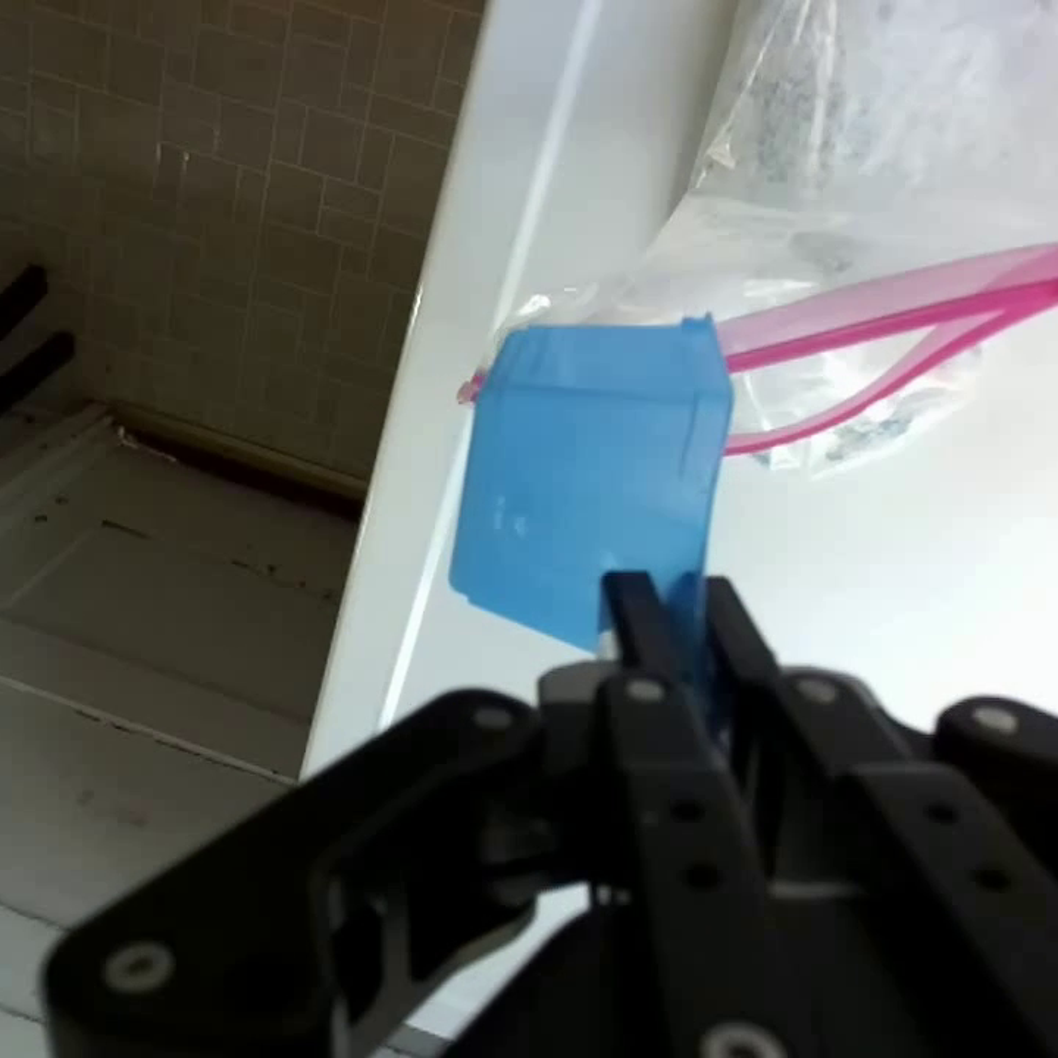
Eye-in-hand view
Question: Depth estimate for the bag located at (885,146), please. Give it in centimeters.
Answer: I'd say 37.1 centimeters.

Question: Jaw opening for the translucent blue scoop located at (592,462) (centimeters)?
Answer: I'd estimate 4.0 centimeters.

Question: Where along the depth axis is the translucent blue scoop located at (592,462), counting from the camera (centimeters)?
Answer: 17.2 centimeters, roughly.

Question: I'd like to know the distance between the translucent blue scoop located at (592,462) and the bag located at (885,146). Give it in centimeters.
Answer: That's roughly 26.4 centimeters.

